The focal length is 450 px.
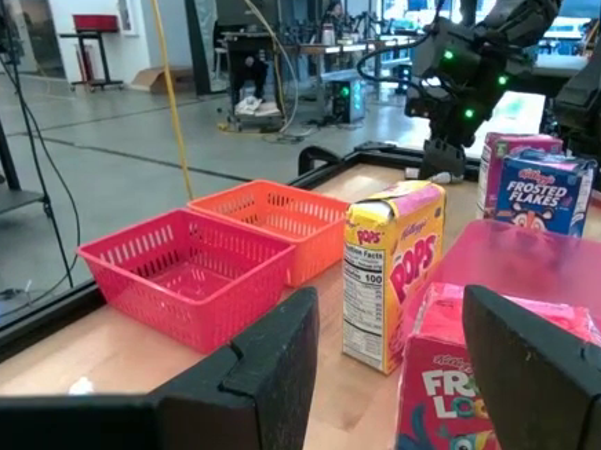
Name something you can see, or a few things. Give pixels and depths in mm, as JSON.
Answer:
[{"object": "red box", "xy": [454, 377], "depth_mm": 169}]

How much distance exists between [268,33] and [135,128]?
1.561m

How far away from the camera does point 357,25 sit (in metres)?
4.183

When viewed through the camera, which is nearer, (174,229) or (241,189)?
(174,229)

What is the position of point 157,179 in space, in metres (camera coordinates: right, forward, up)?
(-0.974, 3.194, 0.314)

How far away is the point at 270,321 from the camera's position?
85mm

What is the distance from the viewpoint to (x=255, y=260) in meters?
0.409

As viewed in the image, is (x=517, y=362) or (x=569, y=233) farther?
(x=569, y=233)

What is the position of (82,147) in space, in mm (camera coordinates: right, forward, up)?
(-1838, 3975, 655)

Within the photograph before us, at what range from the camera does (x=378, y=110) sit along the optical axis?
4930 millimetres

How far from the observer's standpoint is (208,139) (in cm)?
416.0

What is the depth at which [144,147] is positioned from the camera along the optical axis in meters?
3.809

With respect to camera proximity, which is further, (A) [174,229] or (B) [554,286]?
(A) [174,229]

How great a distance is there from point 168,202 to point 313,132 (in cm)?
189.1

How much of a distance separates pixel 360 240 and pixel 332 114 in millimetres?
4435

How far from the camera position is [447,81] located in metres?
0.536

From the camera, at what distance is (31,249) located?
2350 mm

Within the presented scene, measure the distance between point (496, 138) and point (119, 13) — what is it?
5.688 metres
